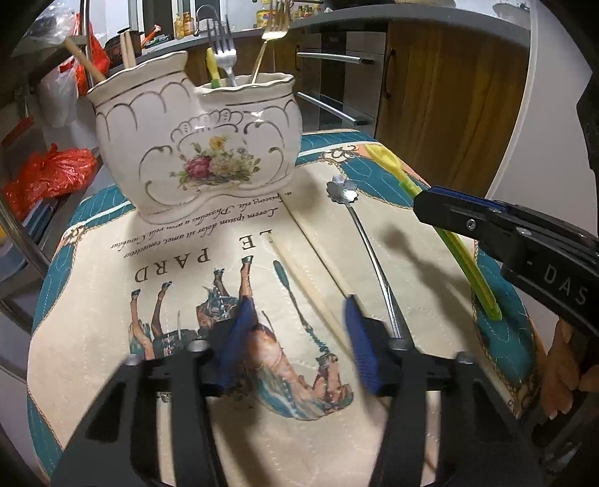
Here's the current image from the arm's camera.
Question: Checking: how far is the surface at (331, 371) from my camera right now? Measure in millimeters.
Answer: 103 mm

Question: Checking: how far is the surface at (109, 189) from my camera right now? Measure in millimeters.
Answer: 213 mm

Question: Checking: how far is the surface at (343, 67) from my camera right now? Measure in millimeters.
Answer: 613 mm

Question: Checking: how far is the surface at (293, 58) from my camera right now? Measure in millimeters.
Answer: 915 mm

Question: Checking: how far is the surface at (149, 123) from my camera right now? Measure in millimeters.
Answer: 111 mm

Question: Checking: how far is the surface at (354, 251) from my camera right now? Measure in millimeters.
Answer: 155 mm

